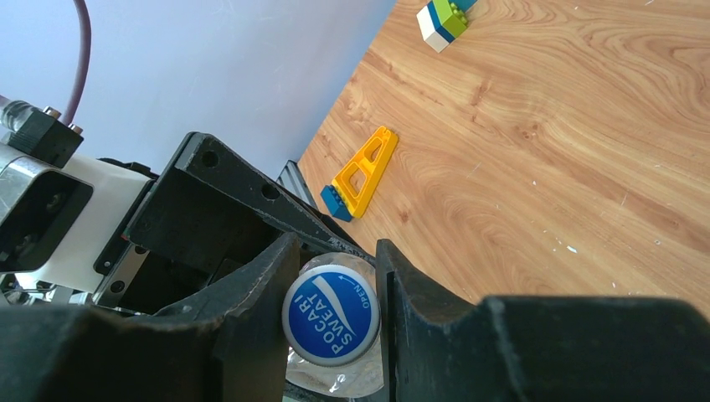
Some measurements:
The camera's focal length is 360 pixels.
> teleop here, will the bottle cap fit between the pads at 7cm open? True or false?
true
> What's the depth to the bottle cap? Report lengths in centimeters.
10.0cm
